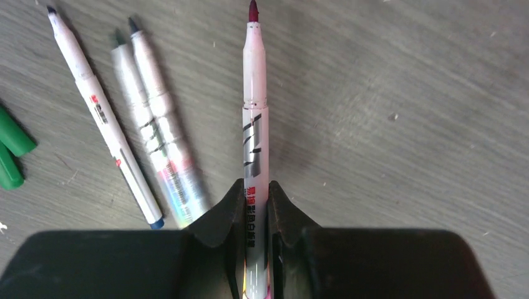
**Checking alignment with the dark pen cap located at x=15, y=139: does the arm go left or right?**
left

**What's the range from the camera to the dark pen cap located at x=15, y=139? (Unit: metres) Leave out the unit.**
0.152

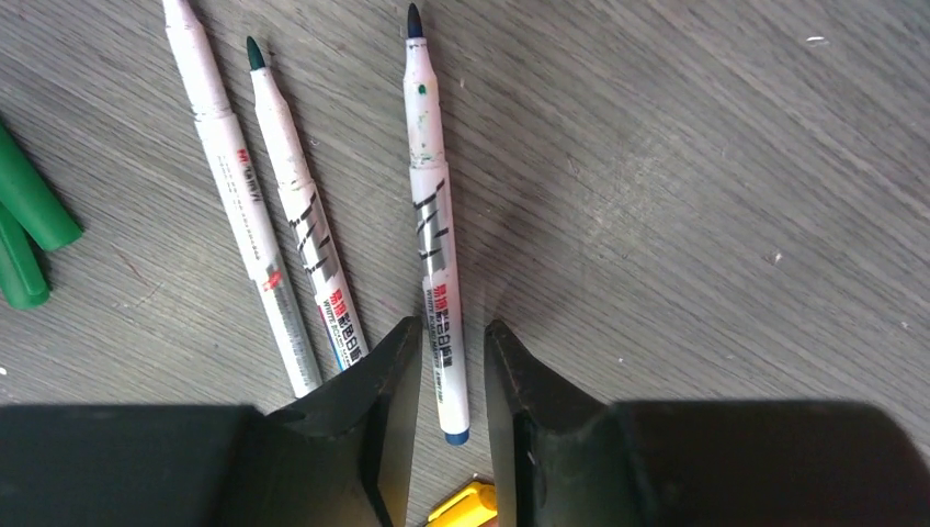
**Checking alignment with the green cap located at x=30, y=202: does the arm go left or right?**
left

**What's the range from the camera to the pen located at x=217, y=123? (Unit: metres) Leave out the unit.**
0.121

